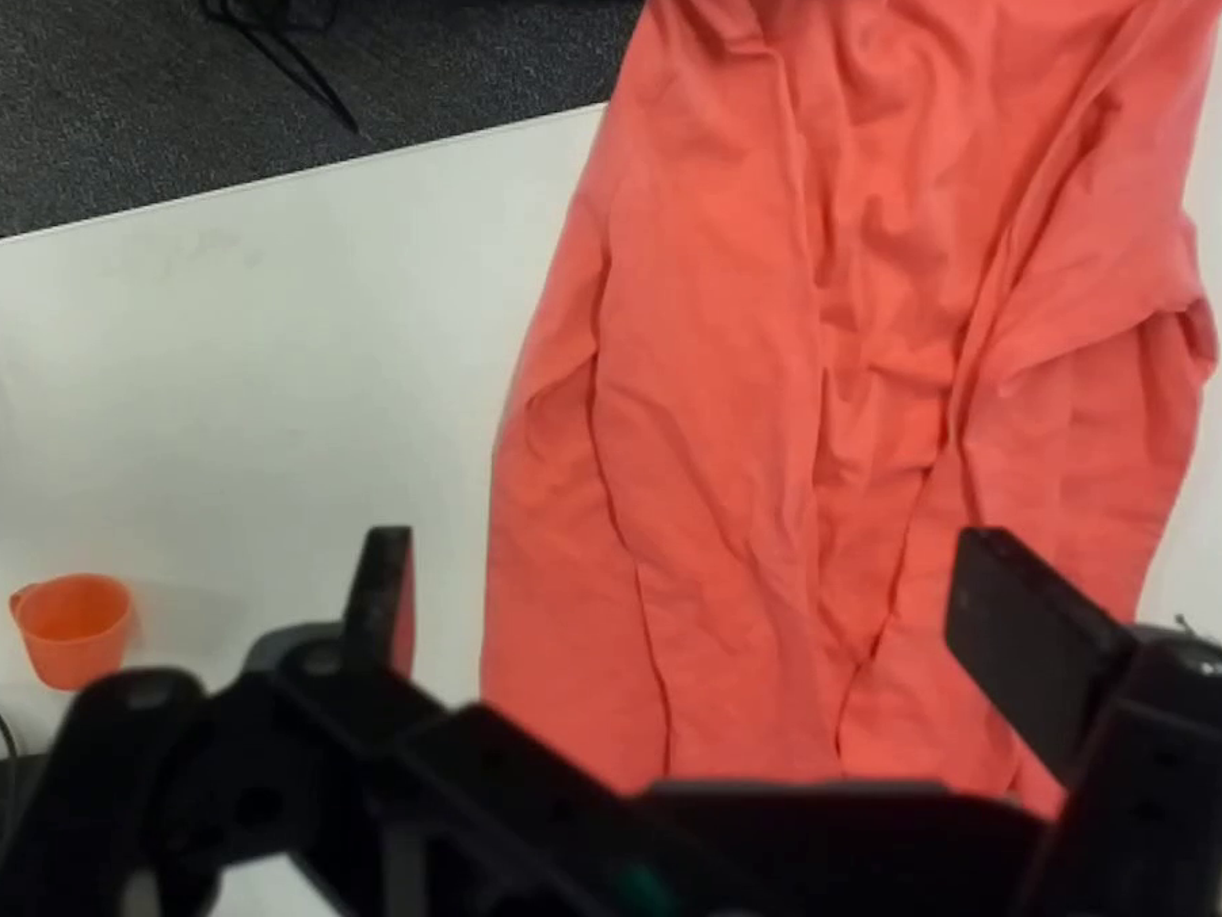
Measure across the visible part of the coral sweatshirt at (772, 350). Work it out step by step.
True size ≈ 34.4 cm
Edges: (529, 329), (1204, 390)
Size in the image = √((1204 − 529)² + (390 − 329)²) = 678 px
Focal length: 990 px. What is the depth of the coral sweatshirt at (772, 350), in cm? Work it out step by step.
Distance = focal length × true size ÷ size in the image = 990 × 34.4 ÷ 678 = 50.2 cm
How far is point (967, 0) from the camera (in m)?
0.461
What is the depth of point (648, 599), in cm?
55.6
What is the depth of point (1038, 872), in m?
0.075
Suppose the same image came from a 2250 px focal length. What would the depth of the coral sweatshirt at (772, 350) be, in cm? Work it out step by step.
Distance = focal length × true size ÷ size in the image = 2250 × 34.4 ÷ 678 = 114.2 cm
